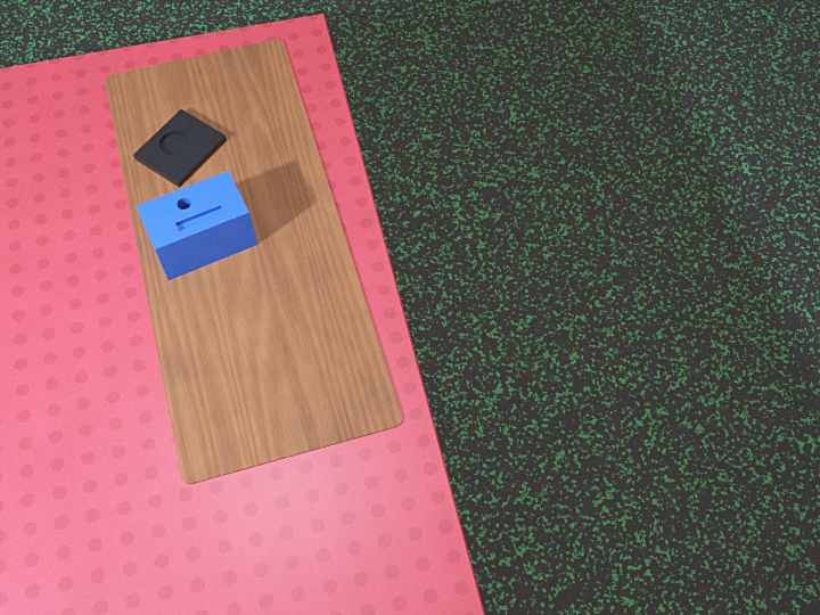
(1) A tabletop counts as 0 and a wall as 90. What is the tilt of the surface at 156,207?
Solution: 0°
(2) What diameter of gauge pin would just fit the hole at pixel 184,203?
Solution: 1.6 cm
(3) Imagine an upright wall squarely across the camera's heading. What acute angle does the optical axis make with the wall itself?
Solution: 29°
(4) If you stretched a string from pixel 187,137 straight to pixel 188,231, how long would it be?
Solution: 18.7 cm
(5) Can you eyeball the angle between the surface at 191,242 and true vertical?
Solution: 1°
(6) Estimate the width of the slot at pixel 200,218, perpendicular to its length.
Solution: 1.2 cm
